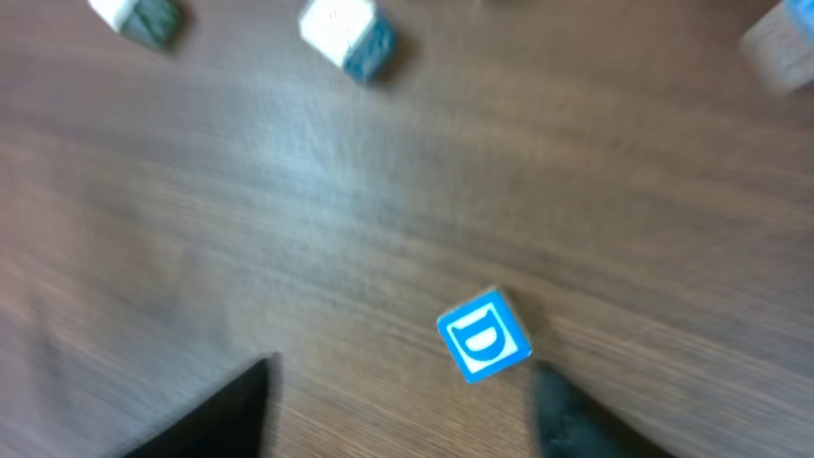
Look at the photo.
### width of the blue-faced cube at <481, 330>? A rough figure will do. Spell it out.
Thirty-three millimetres.

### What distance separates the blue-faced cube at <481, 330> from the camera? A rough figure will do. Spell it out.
One hundred seventy-nine millimetres.

